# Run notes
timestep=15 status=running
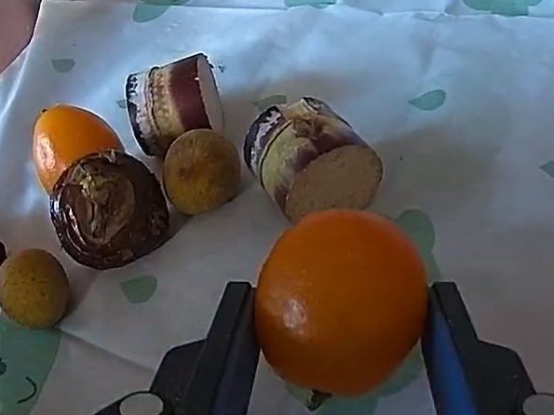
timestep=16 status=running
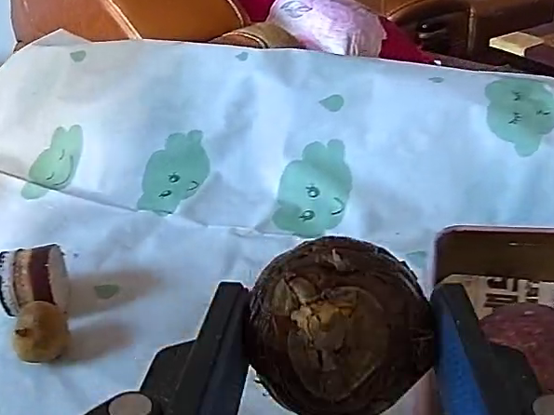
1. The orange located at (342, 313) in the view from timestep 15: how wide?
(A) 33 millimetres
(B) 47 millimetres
A
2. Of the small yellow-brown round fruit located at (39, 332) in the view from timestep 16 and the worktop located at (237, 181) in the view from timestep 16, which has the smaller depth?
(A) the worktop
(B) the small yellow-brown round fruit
B
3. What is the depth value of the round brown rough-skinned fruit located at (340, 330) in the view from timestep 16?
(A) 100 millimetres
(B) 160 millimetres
A
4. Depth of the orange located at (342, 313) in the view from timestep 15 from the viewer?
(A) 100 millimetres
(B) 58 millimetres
A
